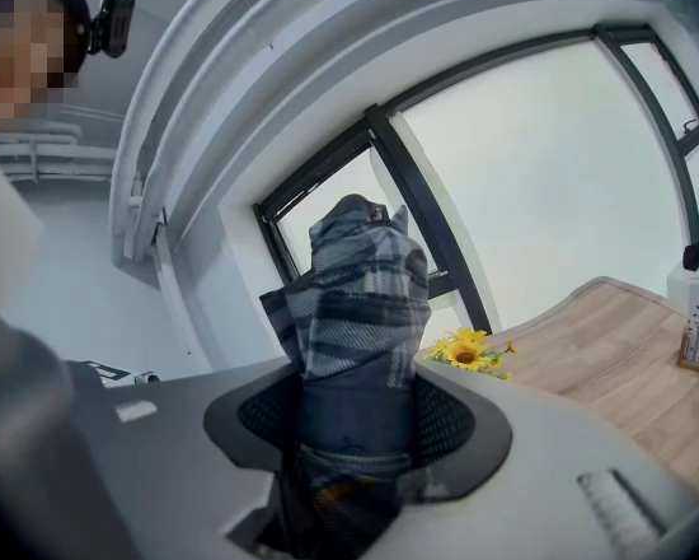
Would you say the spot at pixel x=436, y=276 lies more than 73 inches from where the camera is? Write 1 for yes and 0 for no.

0

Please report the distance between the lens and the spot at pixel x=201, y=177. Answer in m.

approximately 0.908 metres

